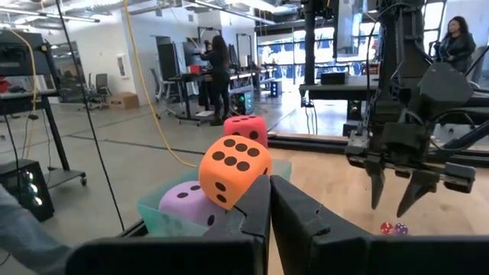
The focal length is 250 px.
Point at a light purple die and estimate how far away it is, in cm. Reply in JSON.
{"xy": [186, 202], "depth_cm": 36.4}
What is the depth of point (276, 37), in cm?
487.3
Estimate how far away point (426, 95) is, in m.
0.36
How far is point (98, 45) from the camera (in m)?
5.70
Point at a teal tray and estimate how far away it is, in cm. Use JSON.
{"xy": [165, 224], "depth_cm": 37.5}
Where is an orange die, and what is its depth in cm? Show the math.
Pixel: (237, 160)
Opposite edges: (204, 191), (259, 143)
Apparent size = sqrt((259 - 204)^2 + (191 - 143)^2) = 73 px
Physical size: about 10.2 cm
Depth = focal length * physical size / apparent size = 250 * 10.2 / 73 = 34.9 cm
